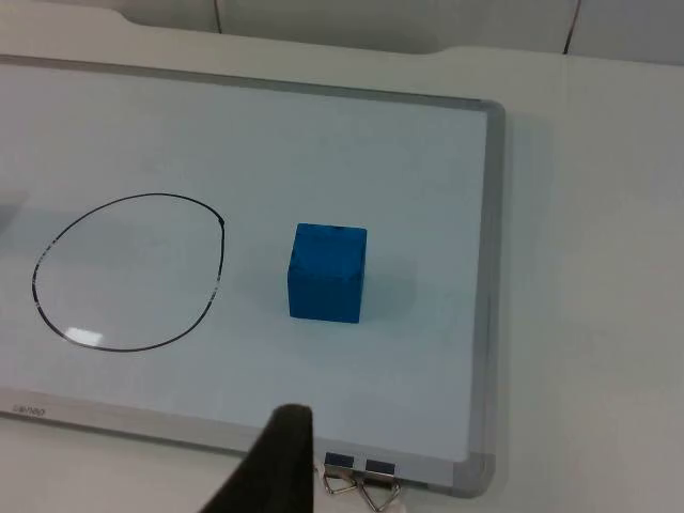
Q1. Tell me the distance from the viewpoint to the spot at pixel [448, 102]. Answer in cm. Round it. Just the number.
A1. 64

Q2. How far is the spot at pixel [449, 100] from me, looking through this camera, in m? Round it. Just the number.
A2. 0.64

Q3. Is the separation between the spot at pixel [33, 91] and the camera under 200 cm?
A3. yep

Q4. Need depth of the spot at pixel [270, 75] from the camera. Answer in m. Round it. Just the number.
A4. 0.69

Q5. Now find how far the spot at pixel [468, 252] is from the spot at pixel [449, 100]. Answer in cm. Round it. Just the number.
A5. 20

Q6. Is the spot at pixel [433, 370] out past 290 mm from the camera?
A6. yep

